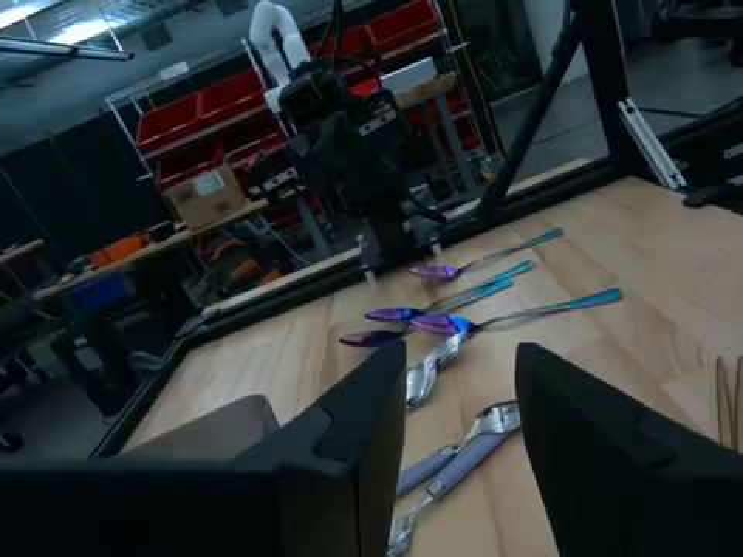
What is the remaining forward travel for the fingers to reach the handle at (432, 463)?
About 19.5 centimeters
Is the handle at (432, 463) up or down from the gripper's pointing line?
Down
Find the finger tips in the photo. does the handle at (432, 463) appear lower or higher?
Lower
